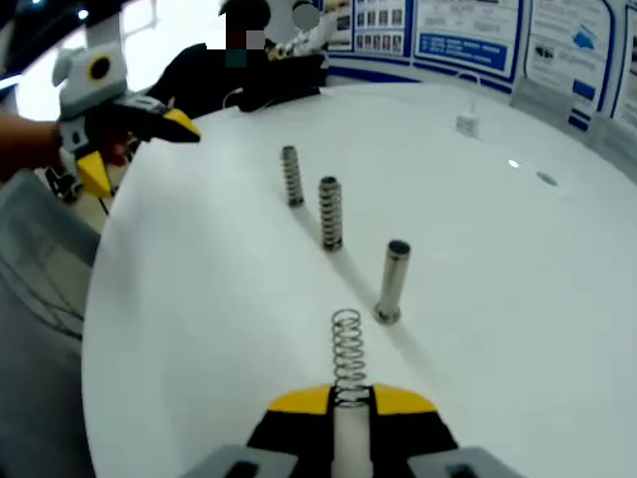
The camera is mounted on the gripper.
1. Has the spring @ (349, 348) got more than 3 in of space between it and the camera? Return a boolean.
true
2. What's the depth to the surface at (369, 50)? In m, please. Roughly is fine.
roughly 2.75 m
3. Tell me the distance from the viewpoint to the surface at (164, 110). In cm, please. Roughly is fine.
roughly 21 cm
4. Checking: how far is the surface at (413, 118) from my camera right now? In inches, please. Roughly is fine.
roughly 18 in
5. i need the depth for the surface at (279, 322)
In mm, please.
roughly 160 mm
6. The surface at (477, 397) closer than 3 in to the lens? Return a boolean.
false
